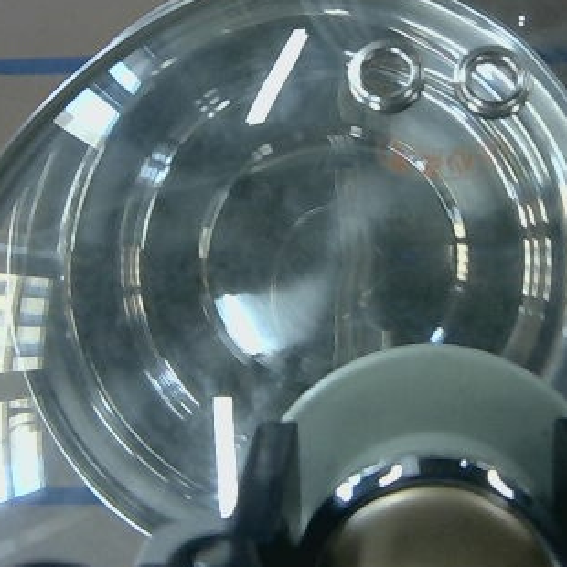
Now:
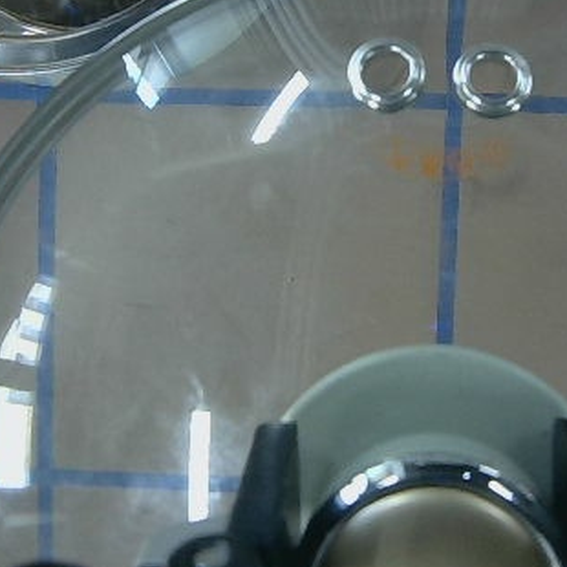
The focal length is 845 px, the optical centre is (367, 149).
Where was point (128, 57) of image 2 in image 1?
moved
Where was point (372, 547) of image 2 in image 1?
moved
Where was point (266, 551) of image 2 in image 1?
on the gripper
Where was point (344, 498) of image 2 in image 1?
moved
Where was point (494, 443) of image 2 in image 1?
moved
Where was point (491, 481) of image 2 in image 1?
moved
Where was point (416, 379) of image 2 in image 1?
moved
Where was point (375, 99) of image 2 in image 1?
moved
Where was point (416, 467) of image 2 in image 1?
moved
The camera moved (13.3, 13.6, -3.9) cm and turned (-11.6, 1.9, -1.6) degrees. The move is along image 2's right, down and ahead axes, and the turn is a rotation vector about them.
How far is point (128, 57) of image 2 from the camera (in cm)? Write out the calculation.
Same point in image 1: it moved, so can't triangulate
Depth ~ 21.3 cm
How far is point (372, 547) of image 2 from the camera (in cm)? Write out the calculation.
Same point in image 1: it moved, so can't triangulate
Depth ~ 12.6 cm
